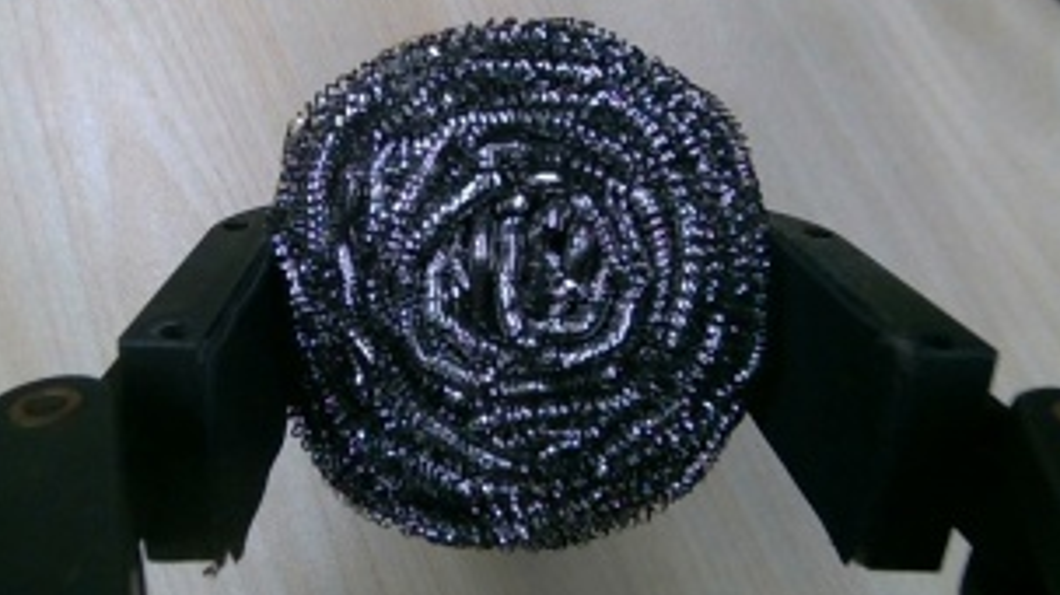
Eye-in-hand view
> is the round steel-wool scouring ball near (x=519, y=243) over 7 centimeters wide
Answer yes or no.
No.
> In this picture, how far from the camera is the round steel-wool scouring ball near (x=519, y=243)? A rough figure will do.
8 centimeters.
